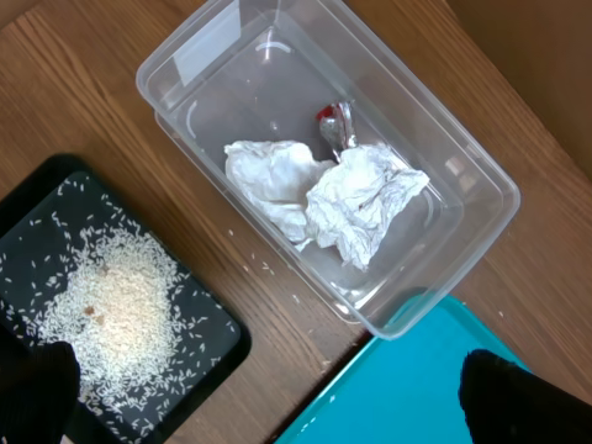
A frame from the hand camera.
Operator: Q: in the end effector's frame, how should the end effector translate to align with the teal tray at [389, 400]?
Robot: Jog 12.7 cm right and 28.8 cm down.
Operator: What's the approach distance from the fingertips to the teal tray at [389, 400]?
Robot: That'd be 23.2 cm.
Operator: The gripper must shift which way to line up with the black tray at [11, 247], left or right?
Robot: Should be left.
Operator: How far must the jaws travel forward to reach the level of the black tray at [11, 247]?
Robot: Around 28.1 cm forward.
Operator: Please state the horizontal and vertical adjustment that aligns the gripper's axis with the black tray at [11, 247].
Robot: Shift 26.5 cm left and 12.8 cm down.
